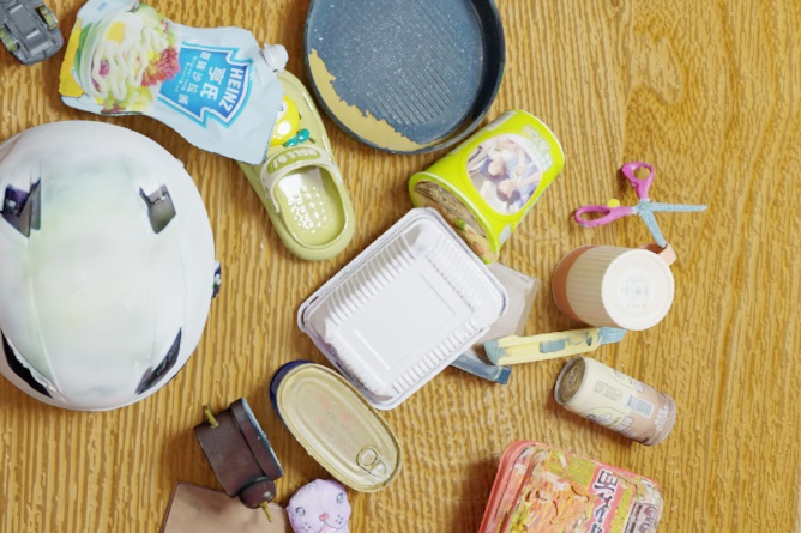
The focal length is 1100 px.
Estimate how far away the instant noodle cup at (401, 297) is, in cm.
102.7
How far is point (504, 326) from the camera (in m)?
1.078
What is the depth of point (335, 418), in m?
1.022
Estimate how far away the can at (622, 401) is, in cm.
112.7
